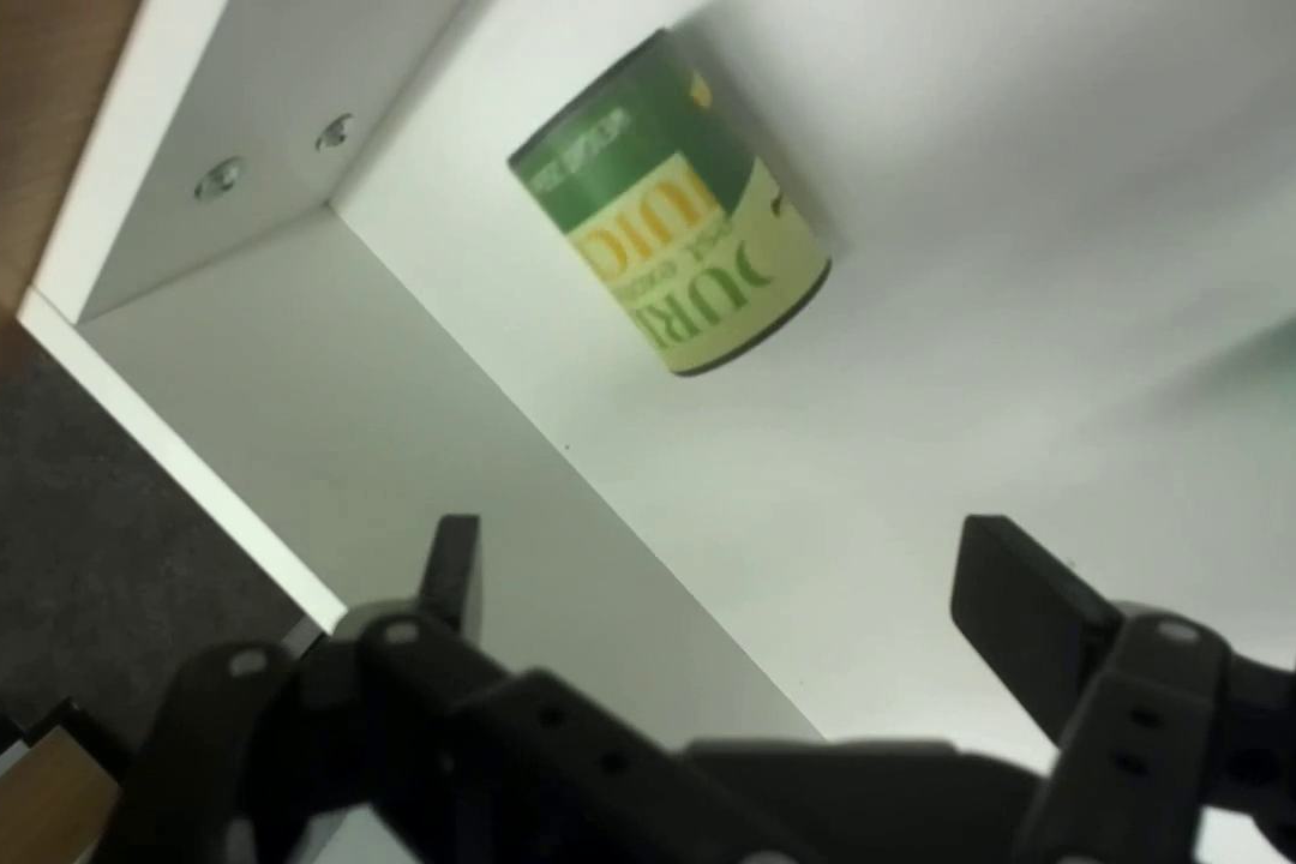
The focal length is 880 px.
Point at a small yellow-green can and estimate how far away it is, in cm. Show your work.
Pixel: (672, 216)
Edge pixels: (583, 91), (767, 335)
Size in the image = sqrt((767 - 583)^2 + (335 - 91)^2) = 306 px
True size: about 6.1 cm
Depth = focal length * true size / size in the image = 880 * 6.1 / 306 = 17.5 cm
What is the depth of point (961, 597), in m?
0.156
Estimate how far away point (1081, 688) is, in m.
0.124
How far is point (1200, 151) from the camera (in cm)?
16.9
